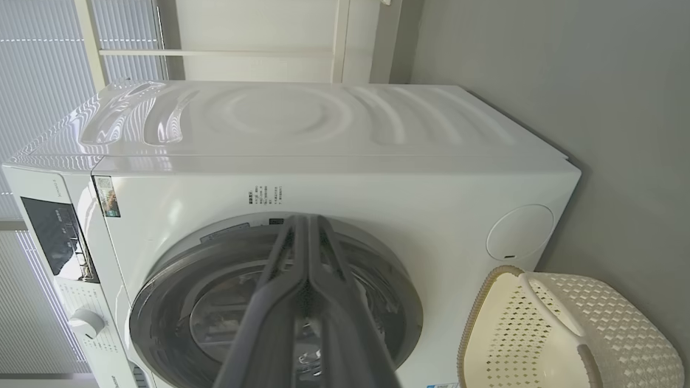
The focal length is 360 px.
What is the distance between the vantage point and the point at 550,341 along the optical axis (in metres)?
0.625

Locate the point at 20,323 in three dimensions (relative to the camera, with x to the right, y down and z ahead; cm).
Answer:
(-169.0, 69.2, 168.7)

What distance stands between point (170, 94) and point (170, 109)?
0.072 metres

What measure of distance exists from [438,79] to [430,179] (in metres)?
0.559

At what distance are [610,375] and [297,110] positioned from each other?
0.534 meters

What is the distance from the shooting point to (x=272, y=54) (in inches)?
44.37

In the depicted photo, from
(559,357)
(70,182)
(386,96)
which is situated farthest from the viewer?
(386,96)

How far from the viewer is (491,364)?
0.652 m

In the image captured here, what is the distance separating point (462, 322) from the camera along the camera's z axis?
68.7 centimetres

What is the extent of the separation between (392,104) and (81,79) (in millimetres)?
1133

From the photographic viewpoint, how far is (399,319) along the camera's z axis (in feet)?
1.922

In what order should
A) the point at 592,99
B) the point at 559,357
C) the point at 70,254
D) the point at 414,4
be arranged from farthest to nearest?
the point at 414,4 → the point at 559,357 → the point at 592,99 → the point at 70,254

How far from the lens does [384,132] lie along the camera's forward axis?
0.590 metres

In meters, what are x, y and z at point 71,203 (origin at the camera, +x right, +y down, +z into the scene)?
(-0.358, 0.014, 0.430)

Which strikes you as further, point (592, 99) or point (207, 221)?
point (592, 99)

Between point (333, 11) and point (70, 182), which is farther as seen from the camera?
point (333, 11)

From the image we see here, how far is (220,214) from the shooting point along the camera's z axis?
1.553 ft

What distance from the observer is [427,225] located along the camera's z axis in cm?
54.4

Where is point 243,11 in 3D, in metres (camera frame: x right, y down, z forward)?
(-0.317, -0.574, 1.060)

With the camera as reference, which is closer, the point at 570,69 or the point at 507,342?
the point at 570,69

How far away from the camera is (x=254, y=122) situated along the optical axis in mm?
582

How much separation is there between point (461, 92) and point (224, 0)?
2.511 feet

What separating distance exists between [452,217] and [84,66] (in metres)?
1.287
